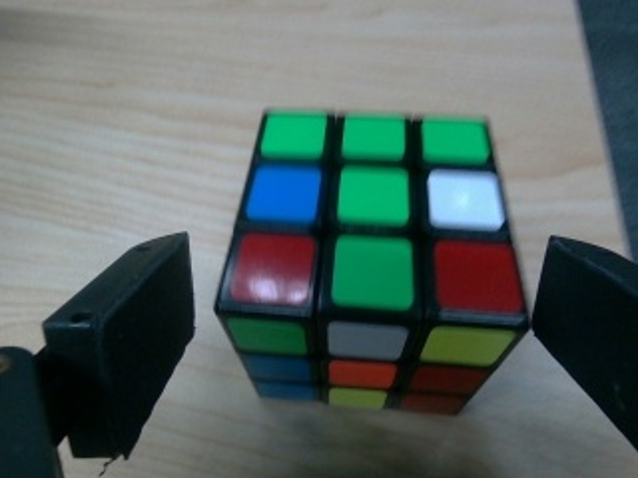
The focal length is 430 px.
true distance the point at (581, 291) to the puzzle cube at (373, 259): 1.5 inches
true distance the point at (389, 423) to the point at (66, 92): 8.3 inches
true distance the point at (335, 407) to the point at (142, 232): 3.7 inches
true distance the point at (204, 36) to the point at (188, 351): 7.1 inches
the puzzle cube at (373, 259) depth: 3.2 inches
